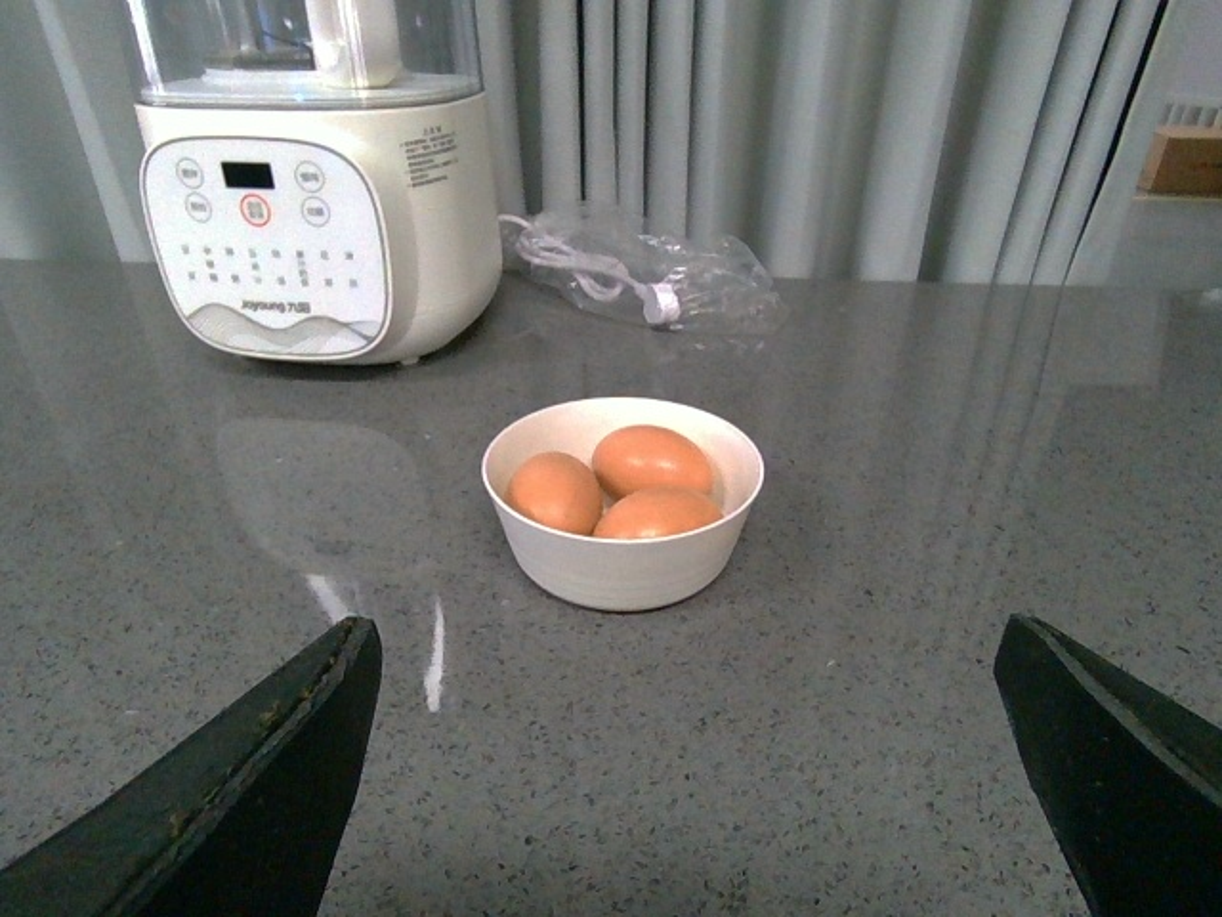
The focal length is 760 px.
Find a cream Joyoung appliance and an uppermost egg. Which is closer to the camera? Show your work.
Cream Joyoung appliance: at (316, 172), depth ≈ 42.7 cm
Uppermost egg: at (638, 457), depth ≈ 34.8 cm
Depths: 34.8 < 42.7
Closer: uppermost egg
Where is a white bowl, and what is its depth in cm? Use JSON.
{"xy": [604, 574], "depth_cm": 29.2}
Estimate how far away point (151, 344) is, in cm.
56.7
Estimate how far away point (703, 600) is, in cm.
32.1
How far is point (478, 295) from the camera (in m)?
0.543
